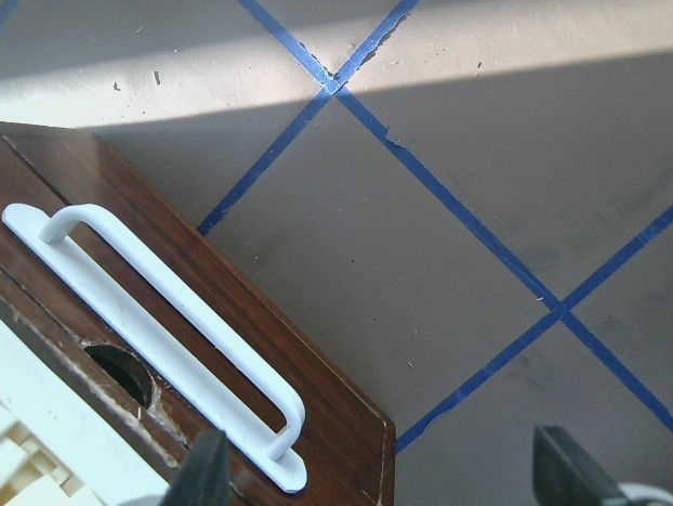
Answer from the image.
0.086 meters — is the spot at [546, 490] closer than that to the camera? nope
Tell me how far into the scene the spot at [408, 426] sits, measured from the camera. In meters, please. The camera is 0.416 meters from the spot at [408, 426].
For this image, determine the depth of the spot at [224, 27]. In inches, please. Maybe 15.0 inches.
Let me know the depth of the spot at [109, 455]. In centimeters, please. Estimated at 20.3 centimeters.
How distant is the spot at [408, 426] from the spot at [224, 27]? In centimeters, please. I get 34.9 centimeters.
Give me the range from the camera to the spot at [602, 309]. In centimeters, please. It's 37.5 centimeters away.
